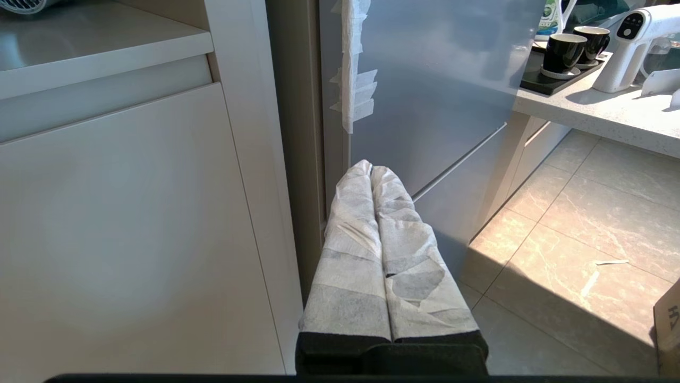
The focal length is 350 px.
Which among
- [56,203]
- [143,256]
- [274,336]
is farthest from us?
[274,336]

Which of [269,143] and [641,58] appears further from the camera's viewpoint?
[641,58]

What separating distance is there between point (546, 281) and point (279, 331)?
128.7 cm

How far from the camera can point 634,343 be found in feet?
4.155

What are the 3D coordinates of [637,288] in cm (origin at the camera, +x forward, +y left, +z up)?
(145.1, -124.8, -38.7)

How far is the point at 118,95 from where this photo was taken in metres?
0.310

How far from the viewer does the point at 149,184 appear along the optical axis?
14.10 inches

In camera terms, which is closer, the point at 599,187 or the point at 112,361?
the point at 112,361

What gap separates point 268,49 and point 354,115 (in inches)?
4.74

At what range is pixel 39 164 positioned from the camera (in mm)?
284

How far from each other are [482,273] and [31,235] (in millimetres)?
1535

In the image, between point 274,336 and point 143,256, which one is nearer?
point 143,256

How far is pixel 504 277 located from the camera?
4.906ft

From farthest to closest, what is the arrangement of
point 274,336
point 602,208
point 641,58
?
1. point 602,208
2. point 641,58
3. point 274,336

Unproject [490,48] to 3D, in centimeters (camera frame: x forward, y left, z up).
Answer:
(61.3, -26.6, 26.0)

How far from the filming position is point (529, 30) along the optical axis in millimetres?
714

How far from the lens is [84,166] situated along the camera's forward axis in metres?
0.308

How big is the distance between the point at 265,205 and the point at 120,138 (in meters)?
0.212

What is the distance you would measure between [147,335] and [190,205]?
7.28 inches

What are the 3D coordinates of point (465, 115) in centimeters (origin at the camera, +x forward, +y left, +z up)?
(66.0, -23.9, 15.3)

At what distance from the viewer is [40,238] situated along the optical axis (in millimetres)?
307

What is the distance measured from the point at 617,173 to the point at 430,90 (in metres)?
2.174

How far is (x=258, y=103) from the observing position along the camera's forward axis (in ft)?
1.350
